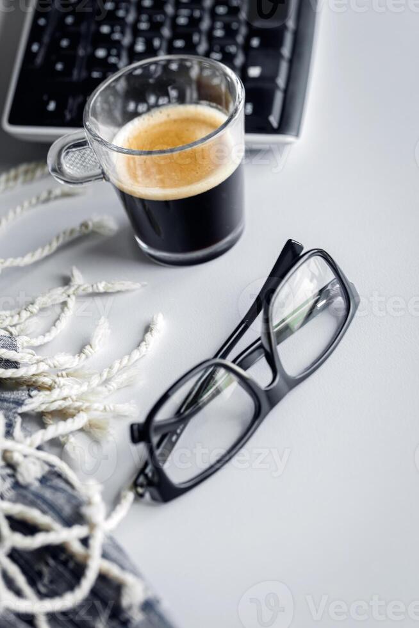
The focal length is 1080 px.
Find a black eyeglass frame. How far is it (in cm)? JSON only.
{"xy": [238, 368], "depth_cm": 43.8}
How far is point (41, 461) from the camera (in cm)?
42.7
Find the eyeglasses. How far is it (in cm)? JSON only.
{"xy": [232, 384], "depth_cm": 45.2}
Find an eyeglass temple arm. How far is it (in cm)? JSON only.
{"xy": [248, 318], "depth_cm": 47.1}
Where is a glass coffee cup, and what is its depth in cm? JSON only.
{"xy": [165, 155], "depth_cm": 45.3}
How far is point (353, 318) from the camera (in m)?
0.47
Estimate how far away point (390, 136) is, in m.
0.53
